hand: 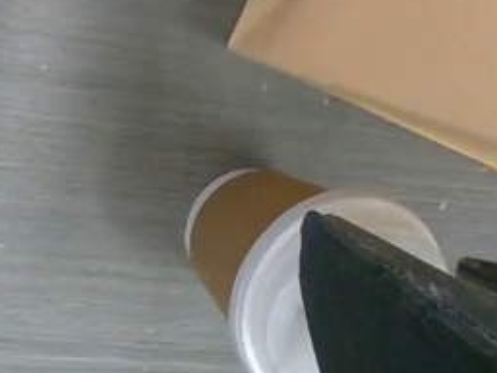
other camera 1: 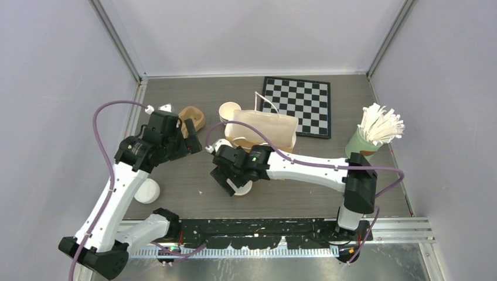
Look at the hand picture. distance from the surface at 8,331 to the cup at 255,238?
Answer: About 134 millimeters, straight-line.
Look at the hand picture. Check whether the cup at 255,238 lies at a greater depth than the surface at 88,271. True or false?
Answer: False.
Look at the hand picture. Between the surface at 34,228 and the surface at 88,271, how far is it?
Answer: My estimate is 35 millimeters.
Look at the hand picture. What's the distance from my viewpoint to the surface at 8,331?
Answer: It's about 386 millimeters away.
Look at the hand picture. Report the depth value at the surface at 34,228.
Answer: Depth: 376 millimeters.
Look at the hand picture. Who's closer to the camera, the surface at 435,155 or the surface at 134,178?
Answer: The surface at 134,178 is closest.
